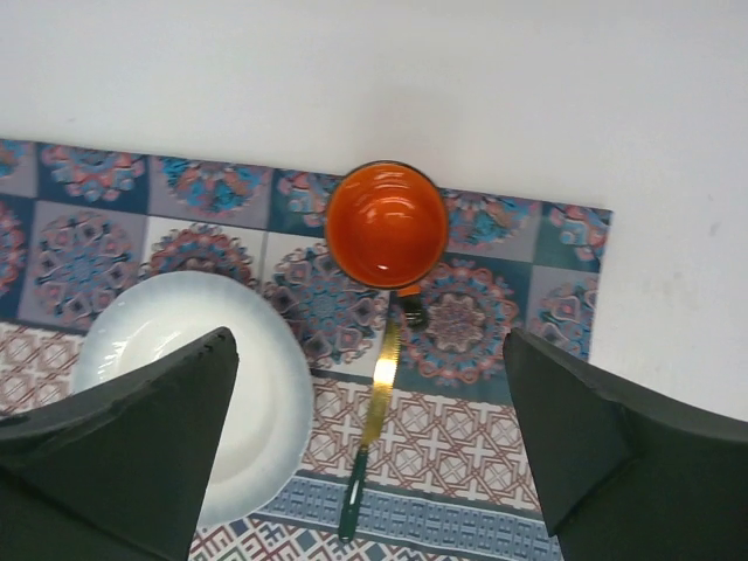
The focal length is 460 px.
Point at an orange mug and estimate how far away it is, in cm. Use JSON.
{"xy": [388, 221], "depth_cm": 38.6}
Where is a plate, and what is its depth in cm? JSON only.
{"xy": [172, 309], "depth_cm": 38.2}
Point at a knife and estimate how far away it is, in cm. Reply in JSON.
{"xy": [386, 368], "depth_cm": 39.2}
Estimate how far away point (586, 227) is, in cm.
36.9
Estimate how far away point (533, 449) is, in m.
0.124
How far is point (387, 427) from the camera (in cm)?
39.1
